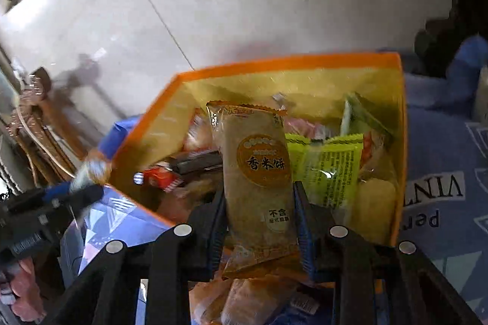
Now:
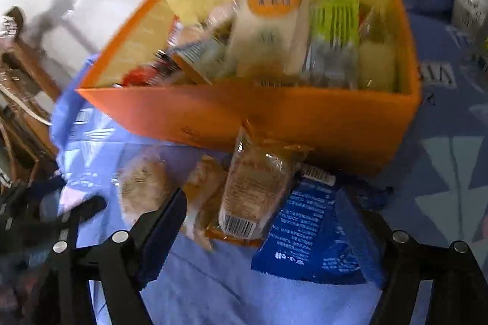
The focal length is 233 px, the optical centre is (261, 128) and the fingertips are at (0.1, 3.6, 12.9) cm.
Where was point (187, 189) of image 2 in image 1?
[197, 290]
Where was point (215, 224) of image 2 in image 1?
[218, 321]
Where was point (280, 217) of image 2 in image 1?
out of view
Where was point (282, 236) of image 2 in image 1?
out of view
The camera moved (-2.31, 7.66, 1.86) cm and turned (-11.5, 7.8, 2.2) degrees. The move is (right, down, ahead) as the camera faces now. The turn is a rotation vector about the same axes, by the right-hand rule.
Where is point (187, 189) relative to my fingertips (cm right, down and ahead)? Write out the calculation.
In image 1: (197, 290)
Lens distortion: too large to triangulate
Estimated depth ≈ 19.7 cm
Right of the camera ≈ -6.7 cm
Down from the camera ≈ 5.5 cm
Offset = (right, down, depth) - fingertips = (-6.7, 5.5, 19.7) - (0.1, 3.6, 12.9) = (-6.8, 1.9, 6.8) cm
Would the fingertips close on that exact spot? no
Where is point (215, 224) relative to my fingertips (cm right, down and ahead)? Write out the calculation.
In image 1: (218, 321)
Lens distortion: too large to triangulate
Estimated depth ≈ 18.1 cm
Right of the camera ≈ -3.9 cm
Down from the camera ≈ 8.0 cm
Offset = (right, down, depth) - fingertips = (-3.9, 8.0, 18.1) - (0.1, 3.6, 12.9) = (-4.0, 4.4, 5.2) cm
Would the fingertips close on that exact spot? no
